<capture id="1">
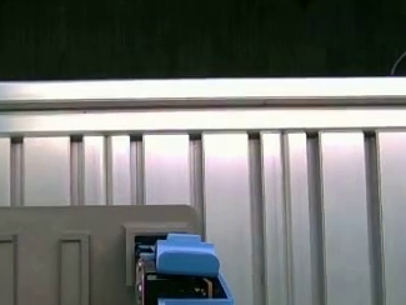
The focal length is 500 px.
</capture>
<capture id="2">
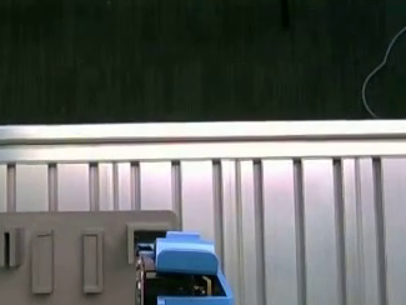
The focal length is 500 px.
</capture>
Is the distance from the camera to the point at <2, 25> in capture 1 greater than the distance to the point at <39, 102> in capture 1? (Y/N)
Y
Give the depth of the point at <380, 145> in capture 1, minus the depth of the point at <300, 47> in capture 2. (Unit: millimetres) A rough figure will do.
-1035 millimetres
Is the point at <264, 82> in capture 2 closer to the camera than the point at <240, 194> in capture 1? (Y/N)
N
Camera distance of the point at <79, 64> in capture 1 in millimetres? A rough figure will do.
1143 millimetres
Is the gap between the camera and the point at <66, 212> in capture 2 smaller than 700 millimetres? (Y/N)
Y
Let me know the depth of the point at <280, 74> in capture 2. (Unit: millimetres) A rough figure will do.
1368 millimetres
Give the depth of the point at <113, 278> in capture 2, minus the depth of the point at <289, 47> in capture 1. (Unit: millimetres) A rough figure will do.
-775 millimetres
